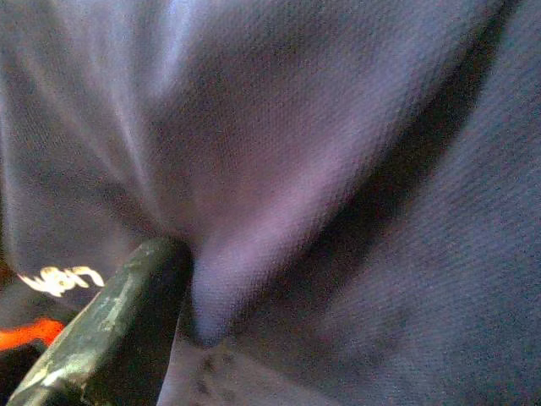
- Determine the distance from the navy cloth near (338, 169) to pixel (30, 260).
[A] 10.7 centimetres
[B] 5.2 centimetres
[C] 7.5 centimetres
- [A] 10.7 centimetres
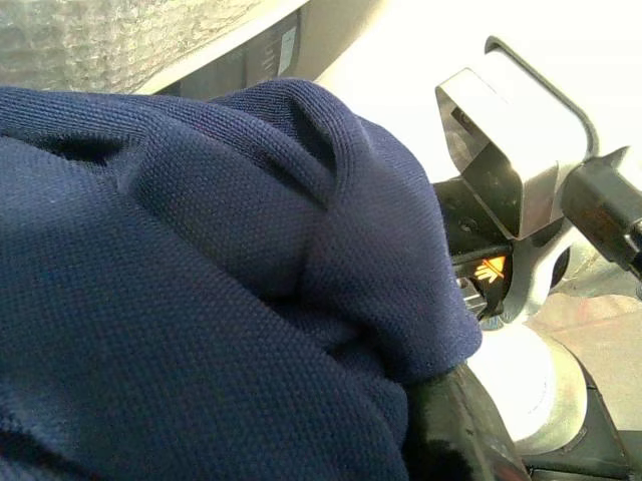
- Determine the distance from pixel (339, 288) to the cloth near (220, 271). I need it in centimetres.
- 1.8 centimetres
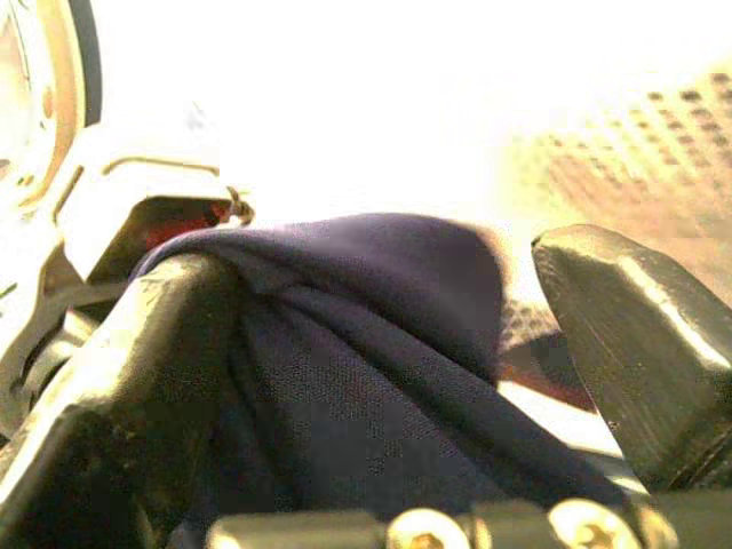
- Determine the distance from the garment near (356, 366) to pixel (97, 353).
[A] 8.7 centimetres
[B] 29.9 centimetres
[C] 4.7 centimetres
[D] 16.2 centimetres
- [C] 4.7 centimetres
